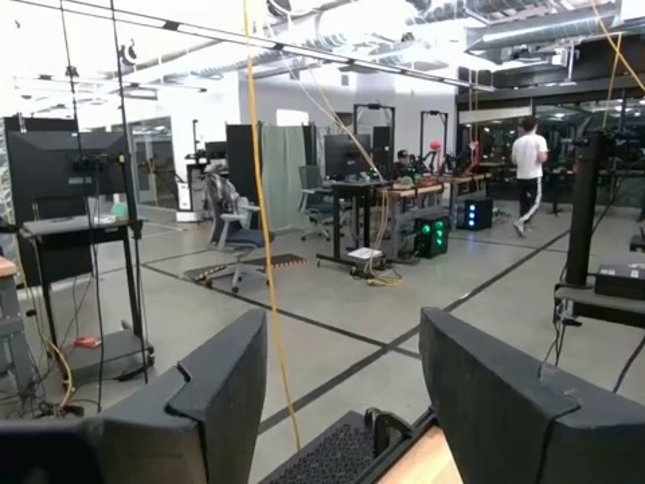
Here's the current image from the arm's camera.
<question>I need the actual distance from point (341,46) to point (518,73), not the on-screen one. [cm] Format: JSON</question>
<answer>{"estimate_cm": 270.9}</answer>
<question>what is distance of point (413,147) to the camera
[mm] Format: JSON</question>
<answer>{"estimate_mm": 6741}</answer>
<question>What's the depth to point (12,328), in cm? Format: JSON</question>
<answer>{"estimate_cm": 224.5}</answer>
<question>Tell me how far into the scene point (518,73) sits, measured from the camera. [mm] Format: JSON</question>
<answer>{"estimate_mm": 6540}</answer>
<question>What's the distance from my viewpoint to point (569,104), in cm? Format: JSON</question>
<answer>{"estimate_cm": 637.5}</answer>
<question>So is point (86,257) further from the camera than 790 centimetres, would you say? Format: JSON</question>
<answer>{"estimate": false}</answer>
